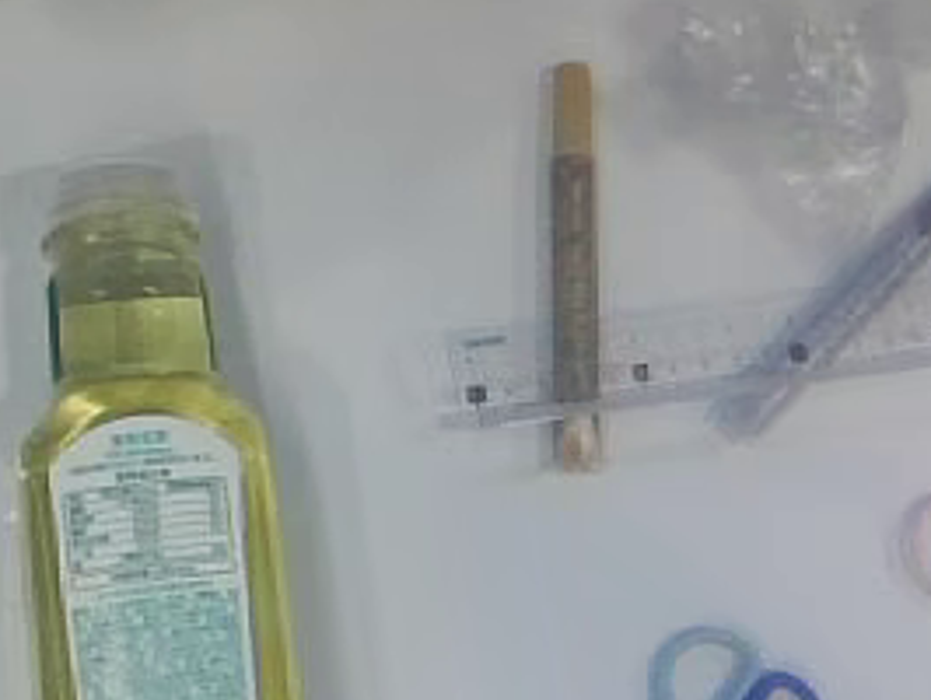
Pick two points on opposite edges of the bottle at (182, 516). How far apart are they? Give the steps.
Actual span ≈ 5.8 cm
Endpoints: (26, 532), (273, 507)
Apparent span = √((273 − 26)² + (532 − 507)²) = 248 px
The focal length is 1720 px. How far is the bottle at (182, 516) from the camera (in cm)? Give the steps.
Distance = focal length × actual span / apparent span = 1720 × 5.8 / 248 = 40.2 cm
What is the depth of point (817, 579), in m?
0.51
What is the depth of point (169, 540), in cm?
40.9
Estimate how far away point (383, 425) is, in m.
0.49
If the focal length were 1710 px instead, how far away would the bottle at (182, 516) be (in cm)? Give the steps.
Distance = focal length × actual span / apparent span = 1710 × 5.8 / 248 = 40.0 cm
